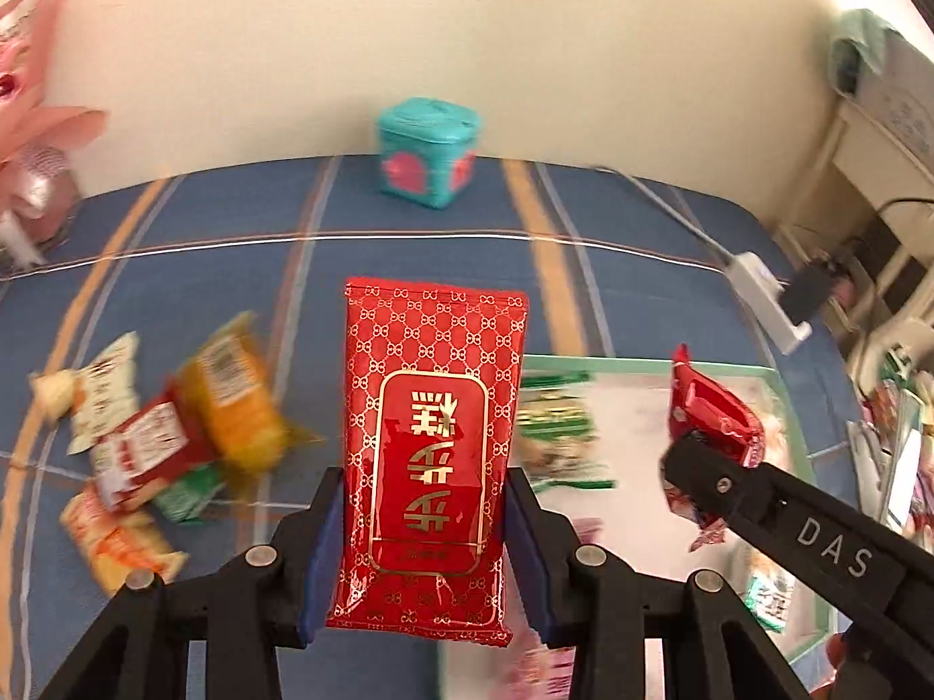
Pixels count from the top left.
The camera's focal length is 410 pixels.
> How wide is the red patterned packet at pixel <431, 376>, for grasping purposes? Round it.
around 5 cm
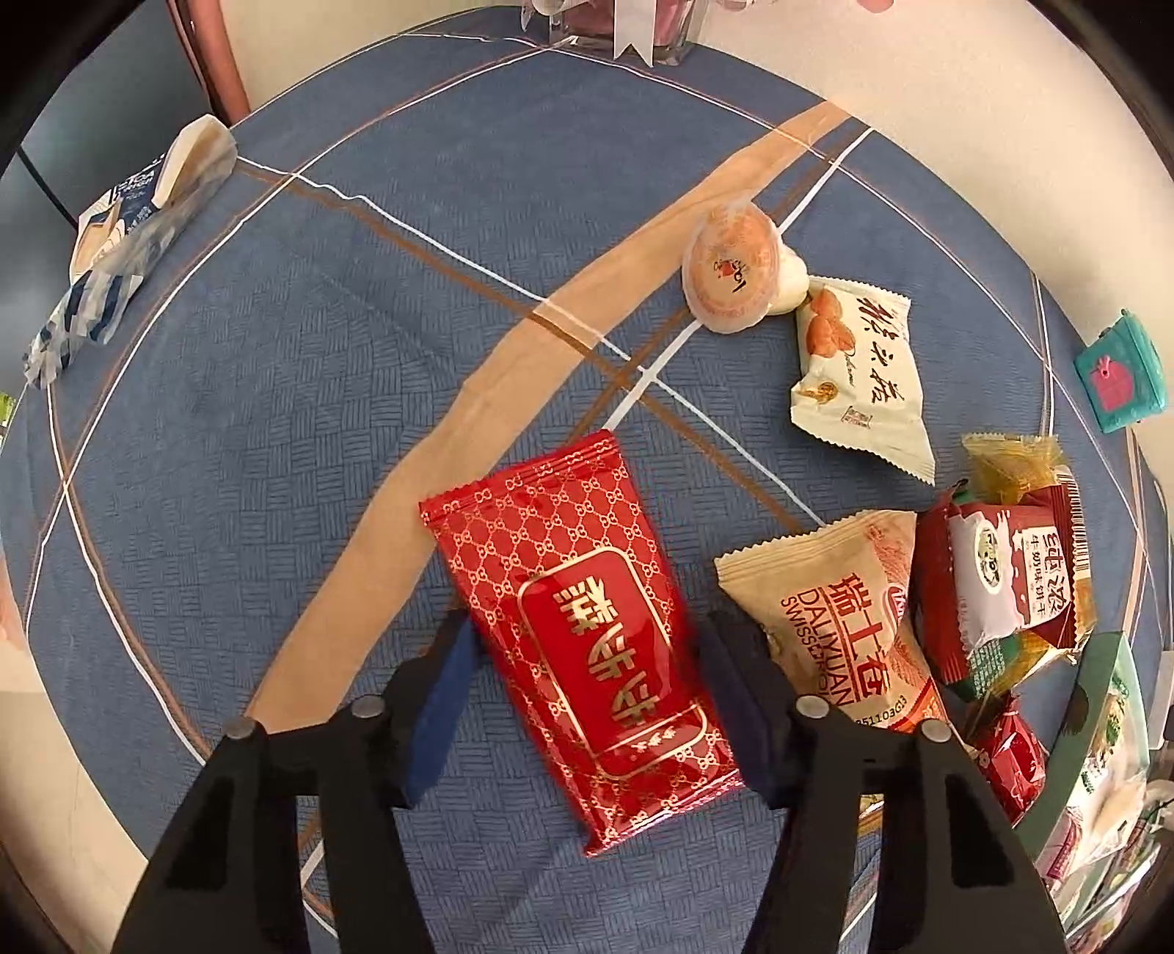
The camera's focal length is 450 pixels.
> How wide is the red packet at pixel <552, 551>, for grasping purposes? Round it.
around 5 cm
